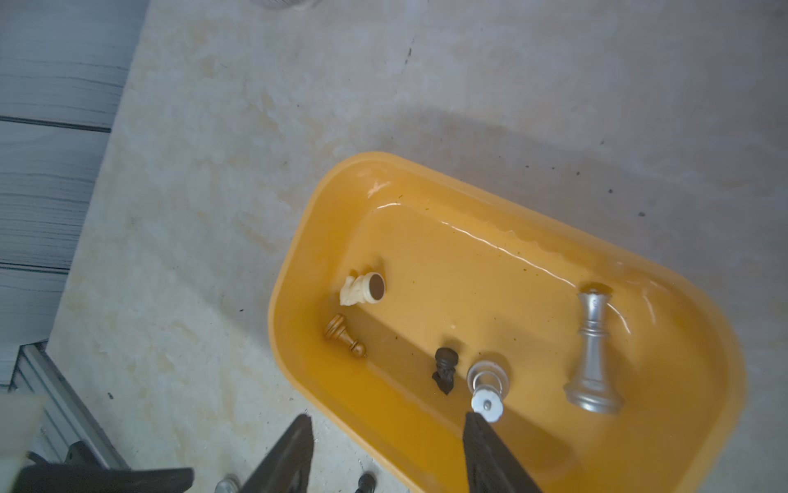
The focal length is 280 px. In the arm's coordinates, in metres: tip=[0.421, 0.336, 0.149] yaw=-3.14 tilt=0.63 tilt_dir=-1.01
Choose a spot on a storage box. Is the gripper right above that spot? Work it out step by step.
Storage box: at (426, 200)
Where the gripper would land: (451, 336)
Offset right in the picture ≈ -0.020 m
Offset up in the picture ≈ 0.102 m
Picture right, in the arm's axes = (cos(yaw), sin(yaw)) = (cos(-3.14), sin(-3.14)) = (-1.000, -0.002)
Picture up, in the arm's axes = (-sin(yaw), cos(yaw)) = (0.002, -1.000)
Move = offset right × picture right + offset up × picture up = -0.020 × (-1.000, -0.002) + 0.102 × (0.002, -1.000) = (0.020, -0.102) m
Target = tip + move = (0.421, 0.336) + (0.020, -0.102) = (0.441, 0.234) m
Length of the move = √(0.020² + (-0.102)²) = 0.104 m
Lined up (within 0.02 m)? 0.104 ≥ 0.02, so no
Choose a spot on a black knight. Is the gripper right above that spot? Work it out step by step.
Black knight: at (445, 369)
Where the gripper would land: (451, 336)
Offset right in the picture ≈ -0.003 m
Offset up in the picture ≈ -0.022 m
Picture right, in the arm's axes = (cos(yaw), sin(yaw)) = (cos(-3.14), sin(-3.14)) = (-1.000, -0.002)
Picture up, in the arm's axes = (-sin(yaw), cos(yaw)) = (0.002, -1.000)
Move = offset right × picture right + offset up × picture up = -0.003 × (-1.000, -0.002) + (-0.022) × (0.002, -1.000) = (0.003, 0.022) m
Target = tip + move = (0.421, 0.336) + (0.003, 0.022) = (0.424, 0.358) m
Length of the move = √(0.003² + 0.022²) = 0.022 m
Lined up (within 0.02 m)? 0.022 ≥ 0.02, so no
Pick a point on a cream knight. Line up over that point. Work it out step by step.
Cream knight: at (361, 289)
Where the gripper would land: (451, 336)
Offset right in the picture ≈ -0.069 m
Offset up in the picture ≈ 0.032 m
Picture right, in the arm's axes = (cos(yaw), sin(yaw)) = (cos(-3.14), sin(-3.14)) = (-1.000, -0.002)
Picture up, in the arm's axes = (-sin(yaw), cos(yaw)) = (0.002, -1.000)
Move = offset right × picture right + offset up × picture up = -0.069 × (-1.000, -0.002) + 0.032 × (0.002, -1.000) = (0.069, -0.032) m
Target = tip + move = (0.421, 0.336) + (0.069, -0.032) = (0.490, 0.304) m
Length of the move = √(0.069² + (-0.032)²) = 0.076 m
Lined up already (within 0.02 m)? 0.076 ≥ 0.02, so no
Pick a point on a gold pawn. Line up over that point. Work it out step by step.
Gold pawn: at (342, 334)
Where the gripper would land: (451, 336)
Offset right in the picture ≈ -0.092 m
Offset up in the picture ≈ -0.005 m
Picture right, in the arm's axes = (cos(yaw), sin(yaw)) = (cos(-3.14), sin(-3.14)) = (-1.000, -0.002)
Picture up, in the arm's axes = (-sin(yaw), cos(yaw)) = (0.002, -1.000)
Move = offset right × picture right + offset up × picture up = -0.092 × (-1.000, -0.002) + (-0.005) × (0.002, -1.000) = (0.092, 0.005) m
Target = tip + move = (0.421, 0.336) + (0.092, 0.005) = (0.513, 0.341) m
Length of the move = √(0.092² + 0.005²) = 0.092 m
Lined up already (within 0.02 m)? 0.092 ≥ 0.02, so no
